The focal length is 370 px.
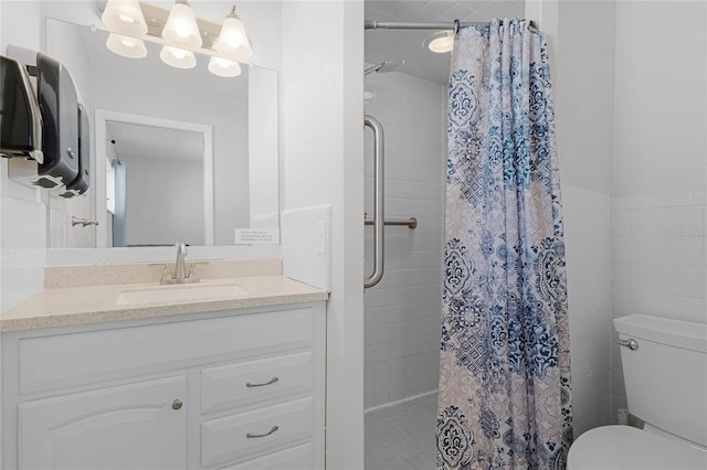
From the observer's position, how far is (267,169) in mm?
1939

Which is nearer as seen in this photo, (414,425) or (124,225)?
(124,225)

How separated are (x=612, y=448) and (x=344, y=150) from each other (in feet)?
4.33

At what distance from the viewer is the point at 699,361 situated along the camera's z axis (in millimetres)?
1247

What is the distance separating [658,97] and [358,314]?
1544 mm

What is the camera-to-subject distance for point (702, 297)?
142cm

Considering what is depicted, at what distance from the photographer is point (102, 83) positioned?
1593 millimetres

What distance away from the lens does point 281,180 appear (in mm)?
1939

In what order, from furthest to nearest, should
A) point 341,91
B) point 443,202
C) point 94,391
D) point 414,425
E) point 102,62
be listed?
point 443,202 > point 414,425 > point 102,62 > point 341,91 > point 94,391

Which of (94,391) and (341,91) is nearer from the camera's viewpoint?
(94,391)

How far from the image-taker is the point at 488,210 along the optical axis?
1370mm

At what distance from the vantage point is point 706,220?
1426mm

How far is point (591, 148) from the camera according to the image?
160cm

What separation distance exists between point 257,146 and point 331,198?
762 millimetres

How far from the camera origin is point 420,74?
8.40ft

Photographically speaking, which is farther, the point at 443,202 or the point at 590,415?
the point at 443,202

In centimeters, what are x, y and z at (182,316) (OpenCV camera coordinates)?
(-53, 25, 116)

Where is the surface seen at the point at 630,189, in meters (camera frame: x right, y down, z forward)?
(1.22, -0.20, 1.64)

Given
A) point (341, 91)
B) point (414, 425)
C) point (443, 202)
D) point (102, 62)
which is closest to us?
point (341, 91)

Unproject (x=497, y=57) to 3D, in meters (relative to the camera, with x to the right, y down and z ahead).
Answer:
(0.54, -0.66, 1.38)

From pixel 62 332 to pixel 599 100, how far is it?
2.14m

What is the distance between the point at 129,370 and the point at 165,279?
554 mm

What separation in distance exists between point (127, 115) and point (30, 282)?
2.63ft
